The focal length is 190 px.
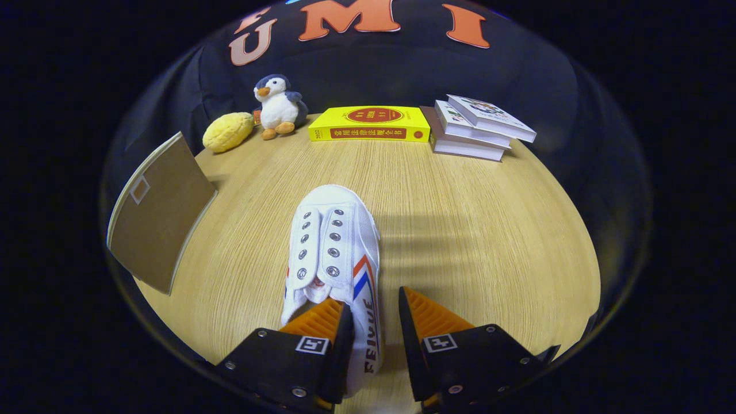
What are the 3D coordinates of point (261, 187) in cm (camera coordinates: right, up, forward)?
(-19.6, 5.4, 28.9)

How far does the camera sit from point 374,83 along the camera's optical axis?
49.2 centimetres

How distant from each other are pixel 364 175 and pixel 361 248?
0.18 m

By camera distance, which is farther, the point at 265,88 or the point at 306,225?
the point at 265,88

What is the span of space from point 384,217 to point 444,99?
56.1 cm

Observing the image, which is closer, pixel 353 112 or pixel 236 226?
pixel 236 226

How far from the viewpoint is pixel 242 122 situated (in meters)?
0.39

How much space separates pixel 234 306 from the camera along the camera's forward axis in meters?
0.15

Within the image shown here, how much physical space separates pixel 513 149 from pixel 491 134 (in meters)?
0.17

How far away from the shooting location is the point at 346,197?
18.6cm

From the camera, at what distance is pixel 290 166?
0.33m

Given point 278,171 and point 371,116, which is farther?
point 371,116

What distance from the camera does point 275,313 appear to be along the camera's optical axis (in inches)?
6.16

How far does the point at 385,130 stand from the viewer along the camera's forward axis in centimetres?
36.3

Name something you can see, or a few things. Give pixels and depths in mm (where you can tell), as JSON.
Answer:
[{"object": "brown storage box panel", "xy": [158, 213]}, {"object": "yellow book", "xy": [371, 123], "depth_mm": 359}, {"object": "penguin toy", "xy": [279, 106], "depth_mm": 369}, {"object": "wooden table", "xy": [471, 230], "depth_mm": 227}, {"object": "white canvas shoe", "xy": [333, 241], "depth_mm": 150}, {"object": "yellow plush fruit", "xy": [227, 132], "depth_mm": 360}]

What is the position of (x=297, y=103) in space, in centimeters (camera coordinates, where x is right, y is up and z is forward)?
(-20.4, 34.2, 39.5)

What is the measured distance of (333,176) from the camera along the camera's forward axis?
0.30 m

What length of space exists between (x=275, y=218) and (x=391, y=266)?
6.96 inches
